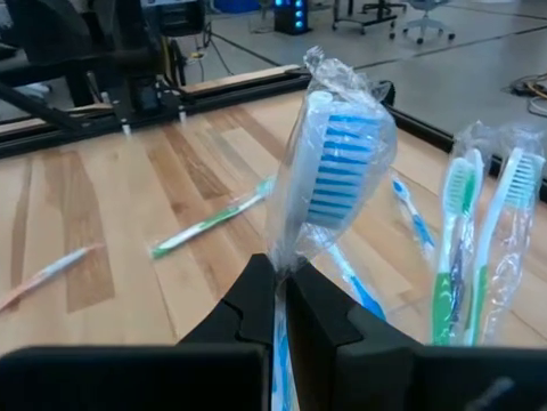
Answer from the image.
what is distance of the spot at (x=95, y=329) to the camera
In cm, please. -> Somewhere near 32.1 centimeters.
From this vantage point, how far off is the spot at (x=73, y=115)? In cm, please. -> Somewhere near 71.3 centimeters.
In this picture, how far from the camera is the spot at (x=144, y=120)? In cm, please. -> It's roughly 66.5 centimeters from the lens.
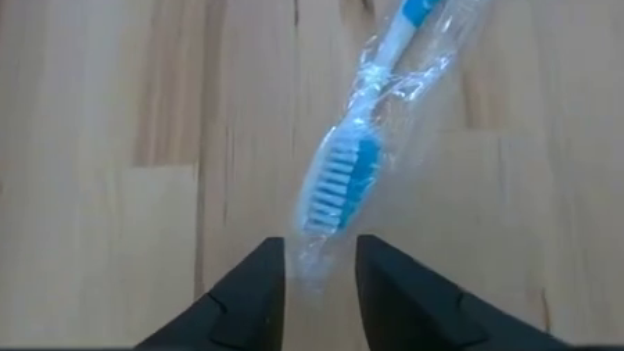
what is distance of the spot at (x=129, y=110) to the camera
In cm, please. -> Somewhere near 14.1 centimeters.
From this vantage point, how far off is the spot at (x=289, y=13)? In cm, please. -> Somewhere near 13.7 centimeters.
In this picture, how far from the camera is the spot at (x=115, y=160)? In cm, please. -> It's roughly 13.9 centimeters from the lens.
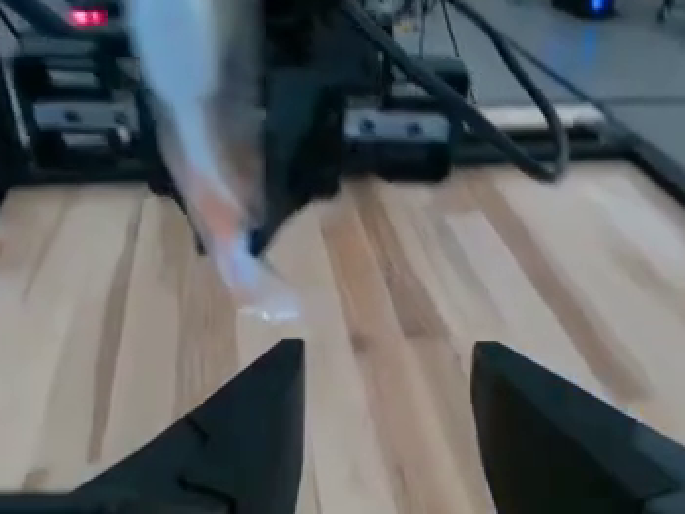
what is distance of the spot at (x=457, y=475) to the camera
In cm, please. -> Somewhere near 40.4 centimeters.
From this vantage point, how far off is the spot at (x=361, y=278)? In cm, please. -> Somewhere near 57.5 centimeters.
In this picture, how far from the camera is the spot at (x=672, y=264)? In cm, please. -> It's roughly 61.7 centimeters from the lens.
